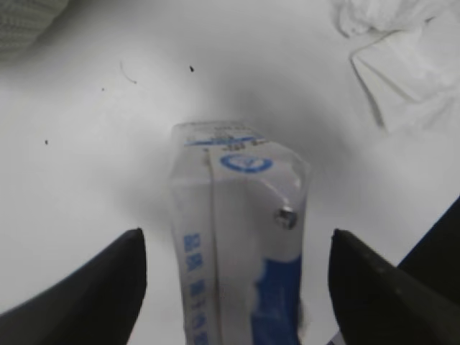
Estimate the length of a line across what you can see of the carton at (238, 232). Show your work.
True size ≈ 3.3 cm
Edge pixels: (172, 232), (303, 232)
Size in pixels = 303 − 172 = 131 px
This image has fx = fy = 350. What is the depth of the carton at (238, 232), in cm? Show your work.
Distance = focal length × true size / size in pixels = 350 × 3.3 / 131 = 8.8 cm
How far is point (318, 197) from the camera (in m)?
0.205
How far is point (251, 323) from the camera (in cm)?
9.5
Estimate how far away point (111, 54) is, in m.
0.177
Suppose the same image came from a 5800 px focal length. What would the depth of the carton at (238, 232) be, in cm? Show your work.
Distance = focal length × true size / size in pixels = 5800 × 3.3 / 131 = 146.1 cm
